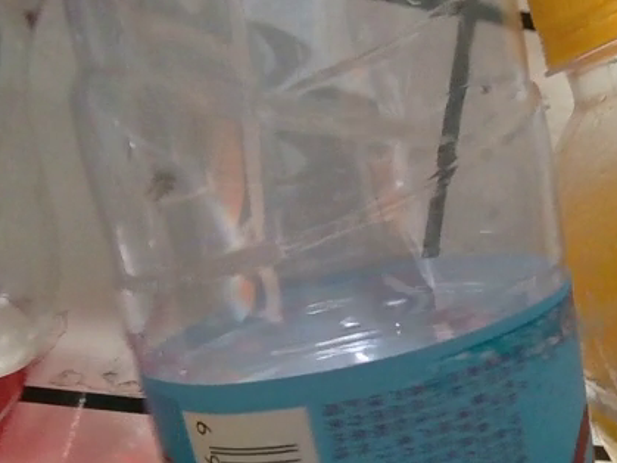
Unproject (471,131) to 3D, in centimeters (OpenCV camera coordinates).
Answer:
(3.7, -2.3, 13.2)

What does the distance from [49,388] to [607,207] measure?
125 millimetres

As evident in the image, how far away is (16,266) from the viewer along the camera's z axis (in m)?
0.134

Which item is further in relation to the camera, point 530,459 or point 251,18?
point 251,18

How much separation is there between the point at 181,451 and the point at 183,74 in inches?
3.29

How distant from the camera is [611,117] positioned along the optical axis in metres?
0.097

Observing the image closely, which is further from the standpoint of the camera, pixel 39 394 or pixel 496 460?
pixel 39 394

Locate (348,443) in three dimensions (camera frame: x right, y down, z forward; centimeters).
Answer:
(0.4, 2.4, 6.4)

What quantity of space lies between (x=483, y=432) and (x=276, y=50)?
0.095 m

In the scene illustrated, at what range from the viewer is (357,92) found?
0.130 metres

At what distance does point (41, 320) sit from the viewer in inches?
5.33

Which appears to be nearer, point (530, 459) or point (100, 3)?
point (530, 459)

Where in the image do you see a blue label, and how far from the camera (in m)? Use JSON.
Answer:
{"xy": [368, 429], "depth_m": 0.064}

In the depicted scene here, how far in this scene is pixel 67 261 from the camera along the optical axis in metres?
0.135

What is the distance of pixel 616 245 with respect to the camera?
3.79 inches

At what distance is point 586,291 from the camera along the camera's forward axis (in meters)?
0.103

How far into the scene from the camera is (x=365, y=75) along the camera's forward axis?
0.131 metres

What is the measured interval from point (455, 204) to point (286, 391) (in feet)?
0.258
